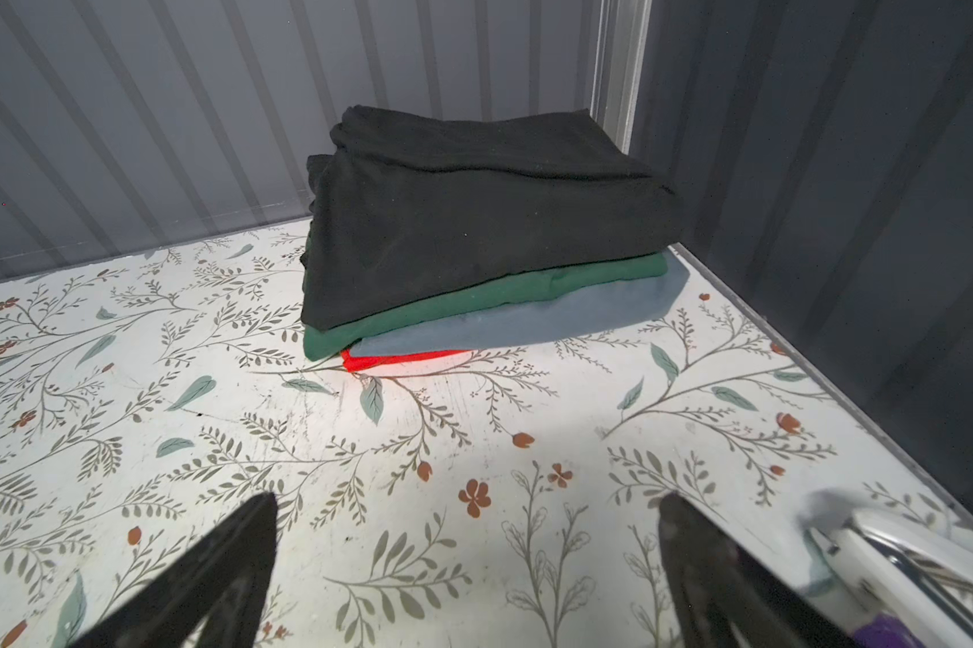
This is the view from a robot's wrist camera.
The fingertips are 0.10m off the table.
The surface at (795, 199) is 0.05m above the table.
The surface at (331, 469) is 0.00m above the table.
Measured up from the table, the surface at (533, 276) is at 0.06m.
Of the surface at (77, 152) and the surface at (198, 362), the surface at (198, 362) is lower.
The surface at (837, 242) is 0.04m above the table.
